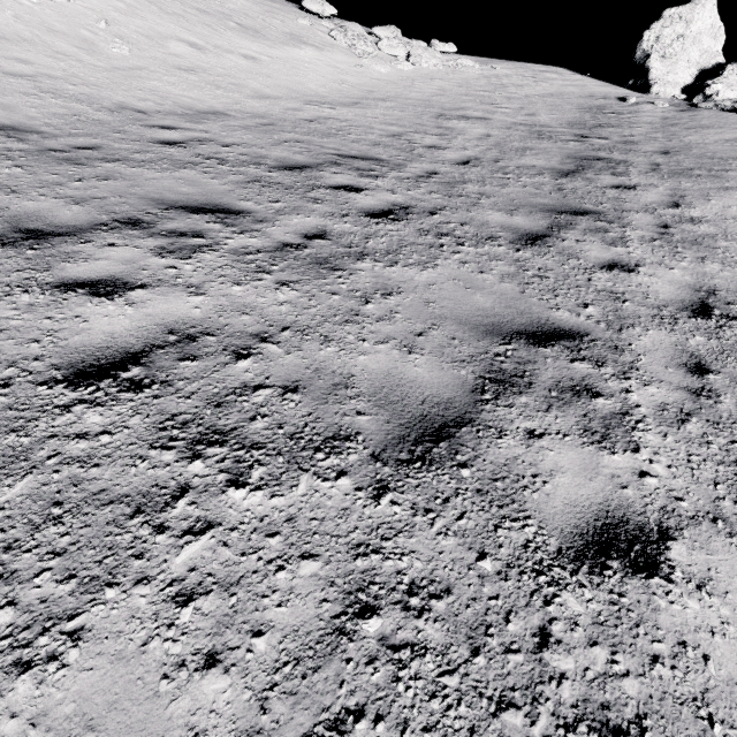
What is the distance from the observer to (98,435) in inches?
82.3

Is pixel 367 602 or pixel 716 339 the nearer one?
pixel 367 602

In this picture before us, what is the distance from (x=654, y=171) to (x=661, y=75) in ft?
33.7

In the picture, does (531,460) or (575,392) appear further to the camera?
(575,392)

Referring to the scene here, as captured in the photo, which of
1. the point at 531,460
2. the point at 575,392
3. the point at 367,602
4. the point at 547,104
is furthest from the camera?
the point at 547,104

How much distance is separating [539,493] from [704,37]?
2196 cm

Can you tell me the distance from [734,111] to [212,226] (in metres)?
18.1

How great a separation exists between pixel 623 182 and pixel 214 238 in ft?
27.5

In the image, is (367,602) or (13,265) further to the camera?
(13,265)

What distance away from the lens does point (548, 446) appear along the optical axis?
7.95 feet

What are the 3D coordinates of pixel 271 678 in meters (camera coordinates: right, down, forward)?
(-0.37, 1.18, 1.40)

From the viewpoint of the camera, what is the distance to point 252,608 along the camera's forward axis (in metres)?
1.56

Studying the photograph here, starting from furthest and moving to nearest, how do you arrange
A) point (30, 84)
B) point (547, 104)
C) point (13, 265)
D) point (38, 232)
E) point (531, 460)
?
point (547, 104)
point (30, 84)
point (38, 232)
point (13, 265)
point (531, 460)

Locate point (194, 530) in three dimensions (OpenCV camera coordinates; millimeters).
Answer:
(-835, 774, 1763)

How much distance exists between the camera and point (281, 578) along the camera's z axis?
165 cm

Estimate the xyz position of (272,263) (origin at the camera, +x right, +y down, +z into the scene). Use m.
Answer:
(-1.00, -1.10, 3.84)

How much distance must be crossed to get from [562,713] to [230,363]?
8.34 ft

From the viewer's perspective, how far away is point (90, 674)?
4.42ft

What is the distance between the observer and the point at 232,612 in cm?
154

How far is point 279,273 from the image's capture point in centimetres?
371

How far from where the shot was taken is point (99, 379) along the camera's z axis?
2.39 meters

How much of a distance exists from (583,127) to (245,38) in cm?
1187

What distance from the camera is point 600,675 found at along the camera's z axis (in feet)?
5.02
